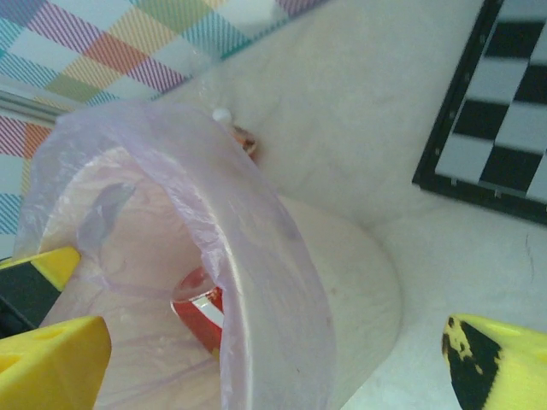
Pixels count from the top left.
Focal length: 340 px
(1) Figure out the distance from the fingertips to the checkerboard at (485, 158).
Solution: 320 mm.
